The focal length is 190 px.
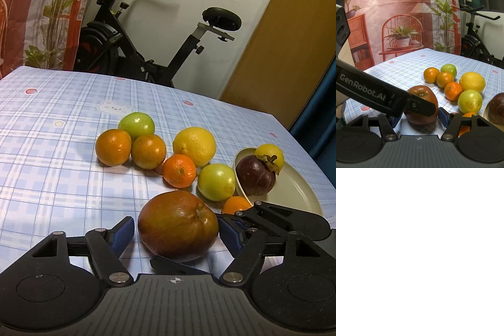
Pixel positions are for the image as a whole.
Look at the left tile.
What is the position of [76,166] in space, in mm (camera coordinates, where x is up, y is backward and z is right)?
(2, -200, -103)

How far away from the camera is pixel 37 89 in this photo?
0.285m

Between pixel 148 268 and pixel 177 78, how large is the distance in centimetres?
124.0

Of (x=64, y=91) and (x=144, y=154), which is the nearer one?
(x=144, y=154)

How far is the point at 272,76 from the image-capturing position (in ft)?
1.799

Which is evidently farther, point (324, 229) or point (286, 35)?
point (286, 35)

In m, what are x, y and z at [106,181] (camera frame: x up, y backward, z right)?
(-0.014, -0.200, -0.067)

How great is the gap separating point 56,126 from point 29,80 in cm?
20.8

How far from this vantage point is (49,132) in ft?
0.725

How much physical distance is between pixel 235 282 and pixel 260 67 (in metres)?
0.692

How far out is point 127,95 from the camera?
357mm

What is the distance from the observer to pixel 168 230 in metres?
0.122

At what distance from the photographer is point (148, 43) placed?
3.533 ft

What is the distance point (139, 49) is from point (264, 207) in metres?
1.295

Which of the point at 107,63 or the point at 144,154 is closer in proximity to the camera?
the point at 144,154

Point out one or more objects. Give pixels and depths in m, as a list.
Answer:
- blue checked table [37,165]: 0.181 m

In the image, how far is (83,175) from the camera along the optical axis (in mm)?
194

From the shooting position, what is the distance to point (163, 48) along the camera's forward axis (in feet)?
3.530
